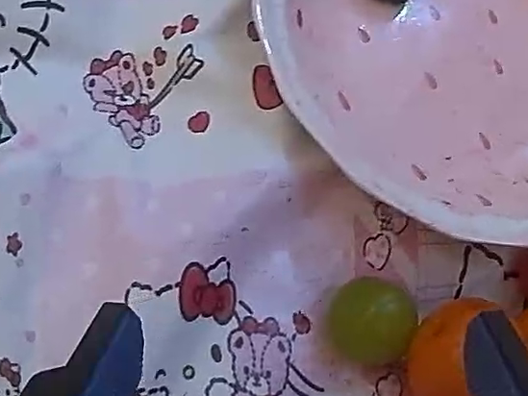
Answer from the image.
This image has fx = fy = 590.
The fruit at 369,322 and the pink plate: which of them is farther from the lens? Answer in JSON. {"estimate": "pink plate"}
Judging by the image, how wide do you think the fruit at 369,322 is? (Unit: inches) Answer in JSON. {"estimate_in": 1.2}
camera to the largest orange at 433,365 distance pls
(Unit: inches) Answer in JSON. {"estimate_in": 7.2}
